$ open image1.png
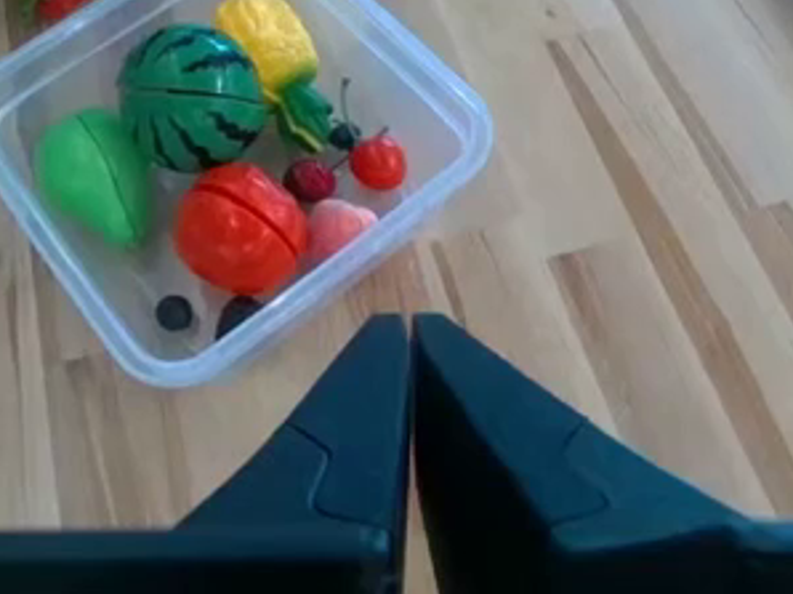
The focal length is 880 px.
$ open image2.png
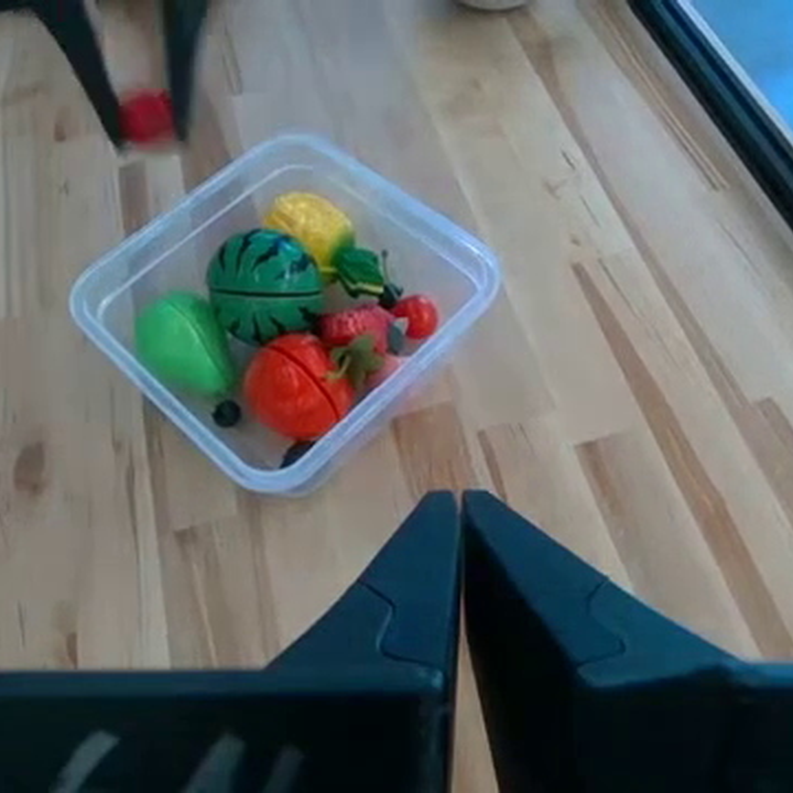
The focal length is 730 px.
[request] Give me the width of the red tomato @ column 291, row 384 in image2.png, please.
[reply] around 5.0 centimeters
